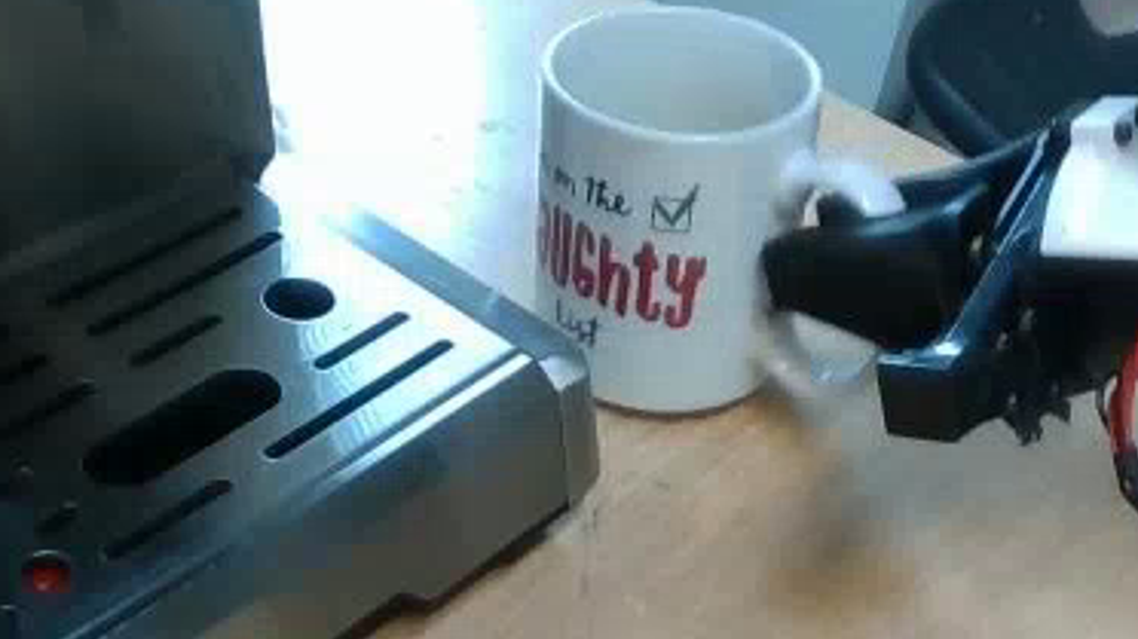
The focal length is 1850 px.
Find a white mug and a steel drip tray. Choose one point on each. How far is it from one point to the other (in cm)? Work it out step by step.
White mug: at (677, 157), depth ≈ 49.7 cm
Steel drip tray: at (209, 414), depth ≈ 45.5 cm
Difference across the image ≈ 13.6 cm
Depth difference = 49.7 - 45.5 = 4.2 cm
Total distance = sqrt(difference across the image^2 + depth difference^2) = sqrt(13.6^2 + 4.2^2) = 14.2 cm
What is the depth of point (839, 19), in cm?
150.2
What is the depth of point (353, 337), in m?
0.479
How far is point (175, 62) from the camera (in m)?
0.489
